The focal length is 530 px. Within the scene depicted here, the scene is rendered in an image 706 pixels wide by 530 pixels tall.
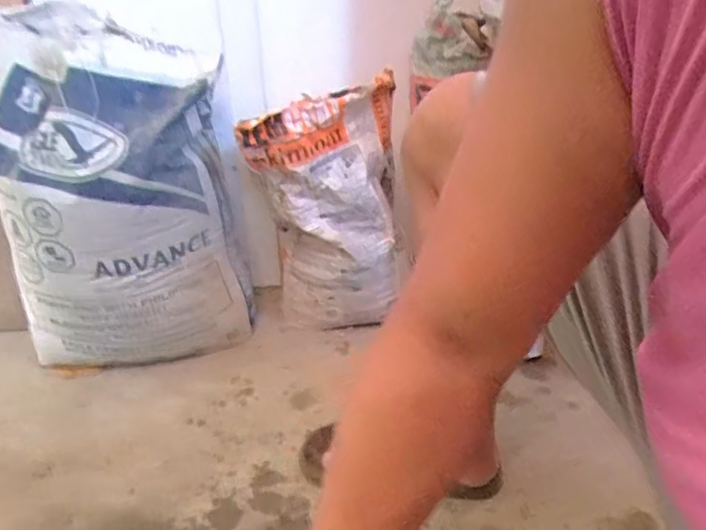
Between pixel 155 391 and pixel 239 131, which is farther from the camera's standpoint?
pixel 155 391

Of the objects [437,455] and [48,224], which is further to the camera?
[48,224]

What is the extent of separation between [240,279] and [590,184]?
73.2cm

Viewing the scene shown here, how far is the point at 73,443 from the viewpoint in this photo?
78.1cm

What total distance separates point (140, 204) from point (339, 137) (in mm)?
312

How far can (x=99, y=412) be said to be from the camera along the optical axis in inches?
32.69

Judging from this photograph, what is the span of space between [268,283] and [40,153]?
0.509 m

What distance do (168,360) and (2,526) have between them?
319mm

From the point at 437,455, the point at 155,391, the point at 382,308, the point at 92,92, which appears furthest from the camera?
the point at 382,308

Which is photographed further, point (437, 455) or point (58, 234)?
point (58, 234)

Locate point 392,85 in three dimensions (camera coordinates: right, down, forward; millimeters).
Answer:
(64, -288, 845)

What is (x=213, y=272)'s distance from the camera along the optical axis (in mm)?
876

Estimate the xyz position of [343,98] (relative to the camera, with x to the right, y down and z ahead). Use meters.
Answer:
(-0.014, -0.254, 0.804)

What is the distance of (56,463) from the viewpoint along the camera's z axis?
75.1 centimetres

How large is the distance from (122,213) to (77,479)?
374mm

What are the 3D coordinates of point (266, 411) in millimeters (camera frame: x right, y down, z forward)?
(-137, 231, 833)

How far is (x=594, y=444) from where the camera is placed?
756 mm

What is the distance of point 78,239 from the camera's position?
0.747 metres

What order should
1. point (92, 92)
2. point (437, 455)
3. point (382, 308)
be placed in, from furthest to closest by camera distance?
1. point (382, 308)
2. point (92, 92)
3. point (437, 455)

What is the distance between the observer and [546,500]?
2.264 ft

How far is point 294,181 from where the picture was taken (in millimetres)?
810

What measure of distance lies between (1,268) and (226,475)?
23.94 inches

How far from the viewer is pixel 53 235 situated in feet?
2.434
